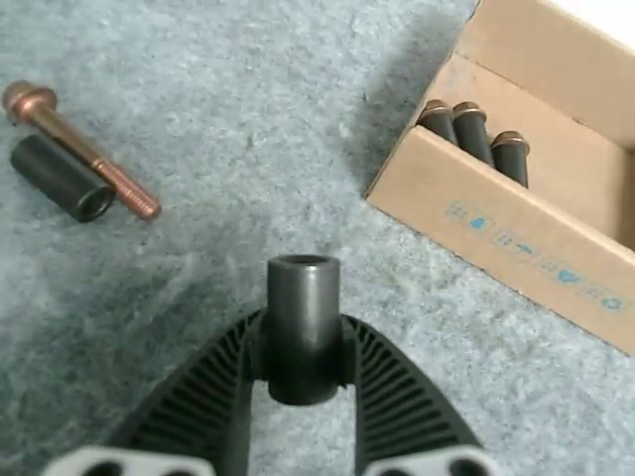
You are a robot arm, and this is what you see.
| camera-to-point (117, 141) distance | 19 cm |
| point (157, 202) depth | 18 cm |
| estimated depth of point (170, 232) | 18 cm |
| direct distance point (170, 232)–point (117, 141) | 5 cm |
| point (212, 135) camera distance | 21 cm |
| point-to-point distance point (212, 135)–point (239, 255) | 6 cm |
